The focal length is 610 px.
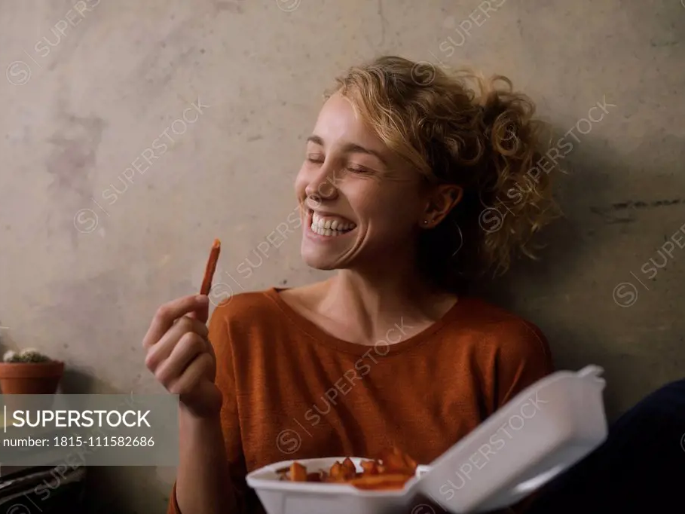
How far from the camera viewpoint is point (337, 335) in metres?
1.02

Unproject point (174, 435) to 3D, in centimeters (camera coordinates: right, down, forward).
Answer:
(-33, 35, 119)

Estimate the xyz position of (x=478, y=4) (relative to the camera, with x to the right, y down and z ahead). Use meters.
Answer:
(0.25, -0.47, 1.12)

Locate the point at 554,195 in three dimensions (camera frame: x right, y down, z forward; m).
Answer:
(0.38, -0.11, 1.10)

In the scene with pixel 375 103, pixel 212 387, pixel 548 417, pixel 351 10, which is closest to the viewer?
pixel 548 417

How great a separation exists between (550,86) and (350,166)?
0.43 meters

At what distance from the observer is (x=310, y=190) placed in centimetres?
95

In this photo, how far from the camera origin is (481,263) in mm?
1110

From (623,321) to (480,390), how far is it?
31 cm

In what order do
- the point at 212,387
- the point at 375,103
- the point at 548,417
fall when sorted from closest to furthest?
the point at 548,417, the point at 212,387, the point at 375,103

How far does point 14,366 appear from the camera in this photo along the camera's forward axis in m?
1.13

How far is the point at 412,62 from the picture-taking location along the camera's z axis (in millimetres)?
1052

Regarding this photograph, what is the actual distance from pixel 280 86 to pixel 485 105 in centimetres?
40

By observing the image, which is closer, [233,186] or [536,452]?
[536,452]

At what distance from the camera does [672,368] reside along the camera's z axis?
1058mm

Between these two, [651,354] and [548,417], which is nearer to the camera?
[548,417]

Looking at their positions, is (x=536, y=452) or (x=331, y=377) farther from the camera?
(x=331, y=377)

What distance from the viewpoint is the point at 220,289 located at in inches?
47.7

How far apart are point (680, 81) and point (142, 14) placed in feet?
3.42

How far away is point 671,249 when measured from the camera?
3.49ft

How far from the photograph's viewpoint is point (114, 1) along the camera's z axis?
1.28 metres

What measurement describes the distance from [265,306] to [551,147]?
23.1 inches

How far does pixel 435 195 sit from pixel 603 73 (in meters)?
0.39
